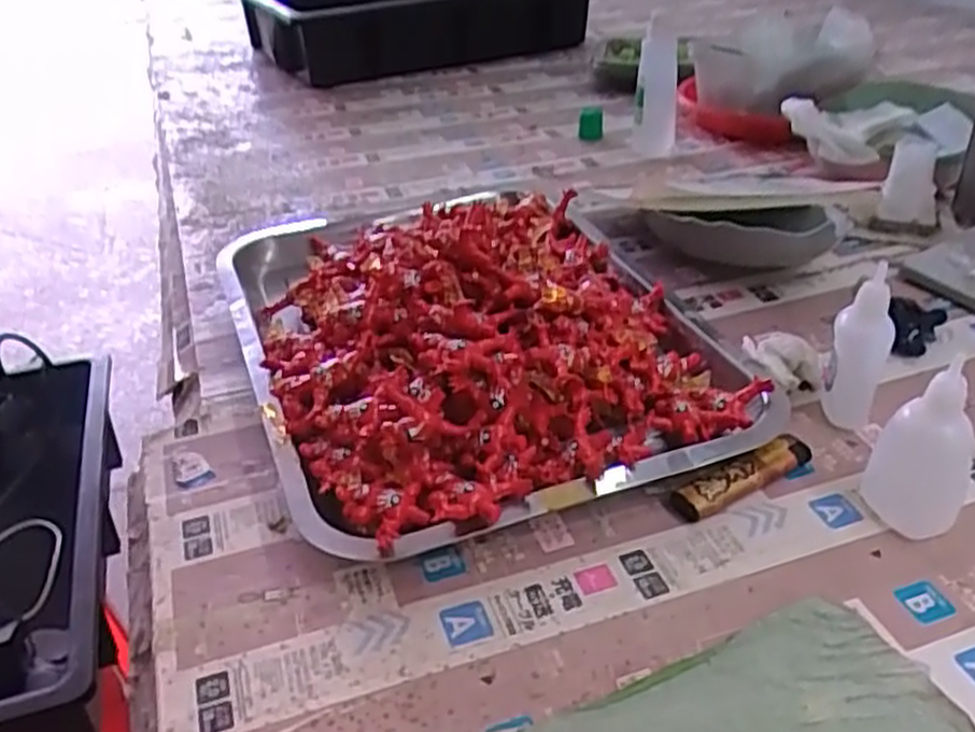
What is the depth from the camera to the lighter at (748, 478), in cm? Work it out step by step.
Opposite edges: (674, 511), (802, 442)
Actual size across the line of sight ≈ 7.3 cm
Size in pixels = √((802 − 674)² + (511 − 442)²) = 145 px
Focal length ≈ 860 px
Depth = focal length × actual size / size in pixels = 860 × 7.3 / 145 = 43.3 cm
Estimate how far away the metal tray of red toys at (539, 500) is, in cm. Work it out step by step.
Opposite edges: (253, 396), (786, 396)
Actual size across the line of sight ≈ 32.7 cm
Size in pixels = 786 − 253 = 533 px
Depth = focal length × actual size / size in pixels = 860 × 32.7 / 533 = 52.8 cm
